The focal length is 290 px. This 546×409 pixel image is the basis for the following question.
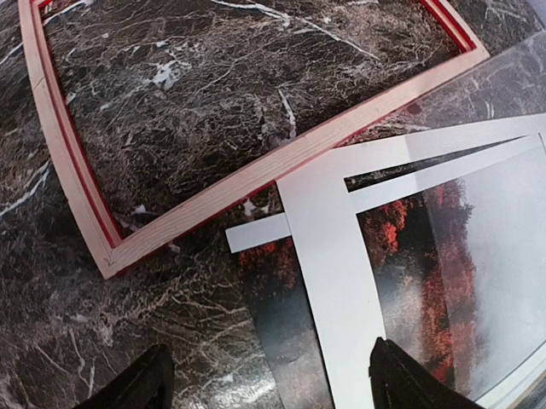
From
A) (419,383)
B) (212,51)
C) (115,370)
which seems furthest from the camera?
(212,51)

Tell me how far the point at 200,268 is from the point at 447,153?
0.760ft

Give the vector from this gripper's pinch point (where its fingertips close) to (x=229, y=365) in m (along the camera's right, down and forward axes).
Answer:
(-0.028, 0.062, 0.097)

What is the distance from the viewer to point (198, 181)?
8.10 inches

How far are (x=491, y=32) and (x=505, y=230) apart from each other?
28.5cm

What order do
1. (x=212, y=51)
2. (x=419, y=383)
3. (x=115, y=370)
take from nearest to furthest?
(x=419, y=383), (x=115, y=370), (x=212, y=51)

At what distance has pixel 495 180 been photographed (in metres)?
0.230

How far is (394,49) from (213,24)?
0.175 m

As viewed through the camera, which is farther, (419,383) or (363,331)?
(363,331)

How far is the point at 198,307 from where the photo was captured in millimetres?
194

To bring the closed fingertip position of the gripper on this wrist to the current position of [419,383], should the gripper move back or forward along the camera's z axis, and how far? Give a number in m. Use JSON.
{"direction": "back", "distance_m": 0.031}

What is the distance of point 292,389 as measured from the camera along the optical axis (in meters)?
0.190

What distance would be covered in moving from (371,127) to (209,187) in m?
0.140

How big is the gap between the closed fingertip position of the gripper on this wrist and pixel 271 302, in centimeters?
10.6

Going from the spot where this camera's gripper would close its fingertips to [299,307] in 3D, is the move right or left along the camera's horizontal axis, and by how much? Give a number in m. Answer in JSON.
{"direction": "right", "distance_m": 0.021}

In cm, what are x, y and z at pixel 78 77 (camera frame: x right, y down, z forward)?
(-16.6, -11.3, 20.6)

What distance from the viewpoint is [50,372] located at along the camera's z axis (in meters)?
0.171

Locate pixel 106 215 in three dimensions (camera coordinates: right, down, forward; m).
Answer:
(-0.116, 0.007, 0.192)

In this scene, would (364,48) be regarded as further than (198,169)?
Yes

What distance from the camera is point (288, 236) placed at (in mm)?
205

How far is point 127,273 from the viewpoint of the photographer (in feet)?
0.627

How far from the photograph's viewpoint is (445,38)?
0.257 m

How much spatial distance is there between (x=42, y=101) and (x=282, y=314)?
258mm

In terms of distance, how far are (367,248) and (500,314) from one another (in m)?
0.178

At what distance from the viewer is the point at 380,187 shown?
21.5cm

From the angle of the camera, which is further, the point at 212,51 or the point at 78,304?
the point at 212,51

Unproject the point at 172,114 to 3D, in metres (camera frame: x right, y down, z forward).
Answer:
(-0.071, -0.070, 0.210)
